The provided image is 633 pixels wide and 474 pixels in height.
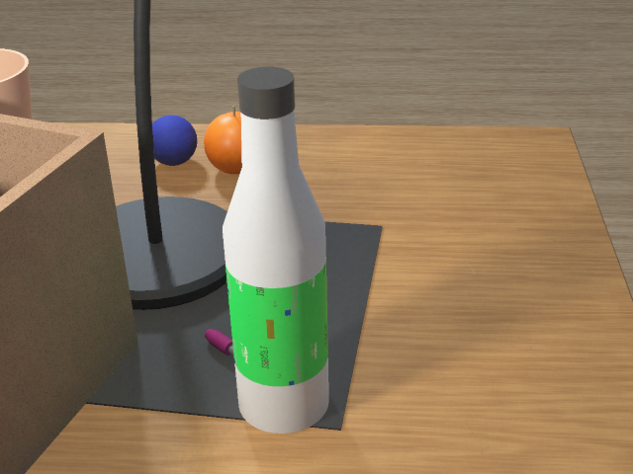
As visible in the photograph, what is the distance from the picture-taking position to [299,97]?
2696 millimetres

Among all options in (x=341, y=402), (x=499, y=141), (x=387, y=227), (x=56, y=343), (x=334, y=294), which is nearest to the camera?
(x=56, y=343)

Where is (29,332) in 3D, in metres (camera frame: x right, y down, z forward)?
(-0.169, 0.056, 0.545)

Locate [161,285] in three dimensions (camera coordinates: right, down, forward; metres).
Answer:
(-0.116, 0.037, 0.699)

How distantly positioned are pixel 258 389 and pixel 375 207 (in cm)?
28.9

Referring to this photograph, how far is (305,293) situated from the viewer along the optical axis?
53.8 cm

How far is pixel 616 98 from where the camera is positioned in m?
2.642

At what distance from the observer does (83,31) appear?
318.8 centimetres

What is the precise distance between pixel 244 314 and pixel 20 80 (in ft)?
1.277

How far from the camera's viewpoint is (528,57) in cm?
290.4

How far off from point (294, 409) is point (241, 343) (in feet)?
0.186

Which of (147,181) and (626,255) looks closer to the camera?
(147,181)

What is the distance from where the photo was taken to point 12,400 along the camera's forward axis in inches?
21.35

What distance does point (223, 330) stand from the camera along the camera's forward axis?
0.681 metres

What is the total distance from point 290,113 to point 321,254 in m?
0.090

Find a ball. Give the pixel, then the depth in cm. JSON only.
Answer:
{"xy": [173, 140], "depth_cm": 86.6}

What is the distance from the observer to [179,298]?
698mm

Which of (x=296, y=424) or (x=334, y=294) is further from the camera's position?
(x=334, y=294)
